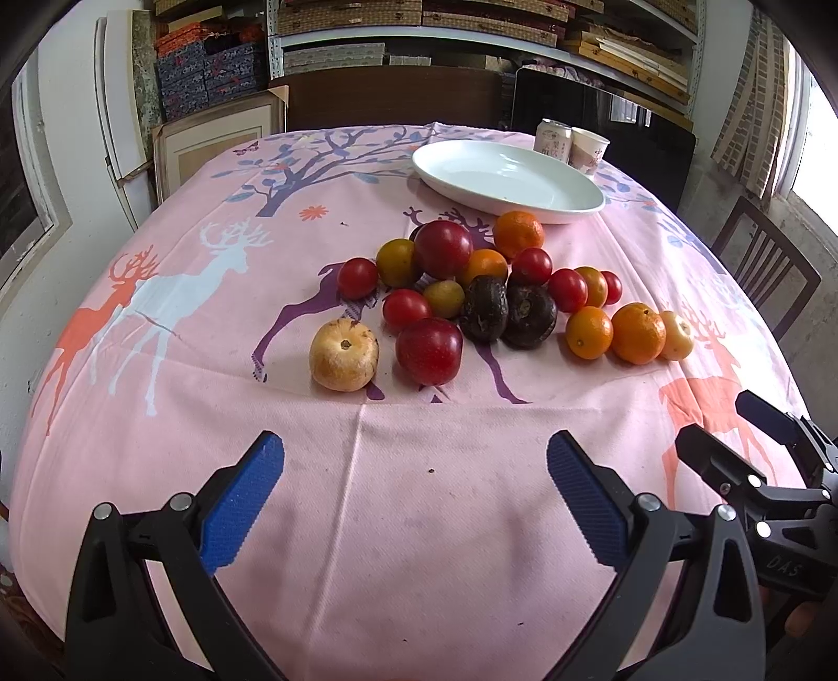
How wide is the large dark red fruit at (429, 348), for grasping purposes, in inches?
1.4 inches
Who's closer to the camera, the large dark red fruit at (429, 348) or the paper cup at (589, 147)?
the large dark red fruit
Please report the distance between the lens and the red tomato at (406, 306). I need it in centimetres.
20.0 centimetres
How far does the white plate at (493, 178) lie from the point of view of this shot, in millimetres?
398 millimetres
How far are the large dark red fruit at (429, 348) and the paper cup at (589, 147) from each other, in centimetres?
50.3 centimetres
